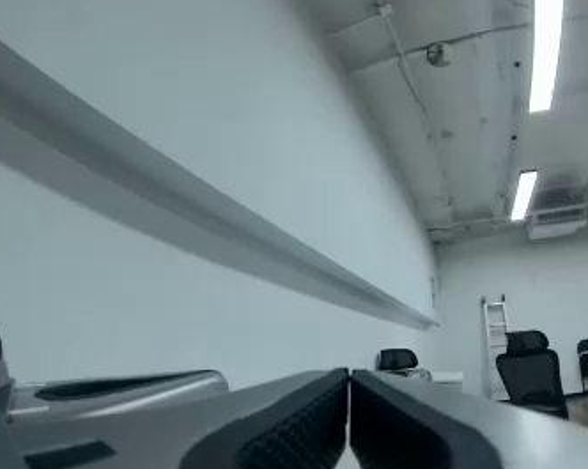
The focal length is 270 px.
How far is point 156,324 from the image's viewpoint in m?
0.718

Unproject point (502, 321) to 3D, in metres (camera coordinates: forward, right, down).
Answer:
(3.245, 3.179, 1.390)

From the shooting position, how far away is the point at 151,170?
0.721 meters

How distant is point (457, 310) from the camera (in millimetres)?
3775

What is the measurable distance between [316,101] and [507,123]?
2.201 metres

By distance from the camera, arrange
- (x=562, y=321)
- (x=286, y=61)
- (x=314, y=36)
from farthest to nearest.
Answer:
(x=562, y=321) → (x=314, y=36) → (x=286, y=61)

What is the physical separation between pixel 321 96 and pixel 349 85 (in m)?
0.641

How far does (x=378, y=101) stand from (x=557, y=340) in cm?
420.7

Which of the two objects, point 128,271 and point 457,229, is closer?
point 128,271

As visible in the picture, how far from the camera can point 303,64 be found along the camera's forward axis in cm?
132.5

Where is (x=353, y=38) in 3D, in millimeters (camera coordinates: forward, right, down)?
(1667, 372, -1445)

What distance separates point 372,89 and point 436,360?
4.027m

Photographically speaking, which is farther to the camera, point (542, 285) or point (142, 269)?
point (542, 285)

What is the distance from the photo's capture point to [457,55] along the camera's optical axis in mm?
1648

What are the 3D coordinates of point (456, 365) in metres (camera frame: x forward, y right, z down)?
(3.457, 2.482, 2.120)

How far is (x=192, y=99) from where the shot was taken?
733mm

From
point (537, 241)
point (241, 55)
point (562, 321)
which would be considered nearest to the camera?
point (241, 55)

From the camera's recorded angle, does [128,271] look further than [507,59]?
No

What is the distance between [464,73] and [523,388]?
244.8cm

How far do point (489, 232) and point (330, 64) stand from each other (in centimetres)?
387.1

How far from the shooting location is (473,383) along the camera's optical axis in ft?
10.425

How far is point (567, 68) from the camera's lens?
134.2cm

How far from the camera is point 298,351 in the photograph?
1.183 m
